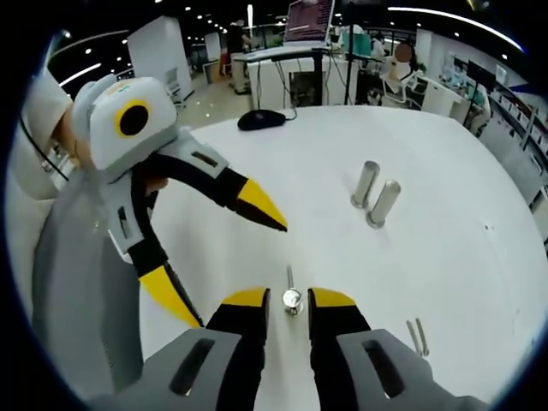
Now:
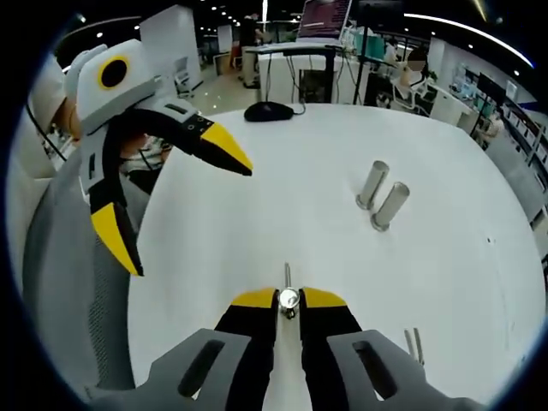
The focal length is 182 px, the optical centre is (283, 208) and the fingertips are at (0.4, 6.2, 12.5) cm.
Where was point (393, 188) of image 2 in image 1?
[385, 187]
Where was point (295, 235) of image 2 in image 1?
[295, 238]
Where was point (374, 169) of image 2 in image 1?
[366, 169]
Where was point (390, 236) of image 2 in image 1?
[385, 233]
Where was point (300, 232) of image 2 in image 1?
[299, 235]
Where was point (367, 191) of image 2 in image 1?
[361, 191]
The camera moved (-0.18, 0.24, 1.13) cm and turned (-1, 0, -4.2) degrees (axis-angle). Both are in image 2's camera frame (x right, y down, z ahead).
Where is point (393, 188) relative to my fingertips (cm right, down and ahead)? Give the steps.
Match in image 1: (385, 187)
Lens distortion: too large to triangulate
Depth by eye ≈ 15.8 cm
Right of the camera ≈ 11.1 cm
Down from the camera ≈ -2.0 cm
Offset = (right, down, depth) - fingertips = (11.1, -2.0, 15.8) - (0.4, 6.2, 12.5) = (10.7, -8.2, 3.3) cm
Between the fingers? no
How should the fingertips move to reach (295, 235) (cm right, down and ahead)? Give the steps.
Match in image 1: (295, 238)
Lens distortion: small
Corrected for the turn = (295, 238) rotated by (1, 0, 4.2) degrees = (293, 236)
Disparity in x = 293 - 295 = -2 px, too small to triangulate
Depth by eye ≈ 19.7 cm
Right of the camera = (x - centre x) * depth / focal length = (295 - 283) * 19.7 / 182 = 1.3 cm
Down from the camera = (y - centre y) * depth / focal length = (235 - 208) * 19.7 / 182 = 2.9 cm
Offset = (right, down, depth) - fingertips = (1.3, 2.9, 19.7) - (0.4, 6.2, 12.5) = (0.9, -3.3, 7.2) cm
Between the fingers? no
